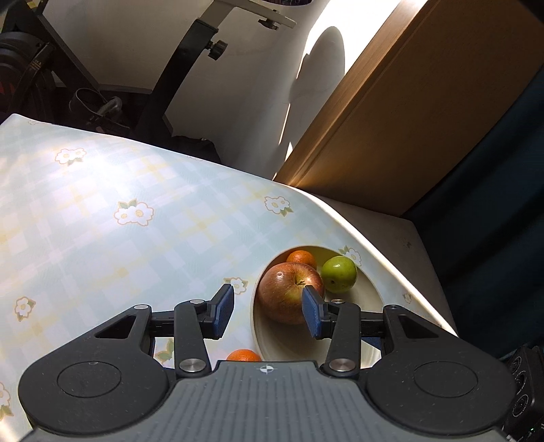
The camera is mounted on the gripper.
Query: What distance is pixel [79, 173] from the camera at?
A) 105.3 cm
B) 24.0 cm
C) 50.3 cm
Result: B
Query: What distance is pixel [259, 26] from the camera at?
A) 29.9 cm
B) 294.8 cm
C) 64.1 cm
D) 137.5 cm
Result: C
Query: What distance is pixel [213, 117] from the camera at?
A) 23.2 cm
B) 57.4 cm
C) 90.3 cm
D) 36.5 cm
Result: C
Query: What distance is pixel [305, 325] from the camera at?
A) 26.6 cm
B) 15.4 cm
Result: A
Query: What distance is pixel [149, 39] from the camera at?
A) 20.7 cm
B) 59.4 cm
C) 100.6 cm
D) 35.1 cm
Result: B
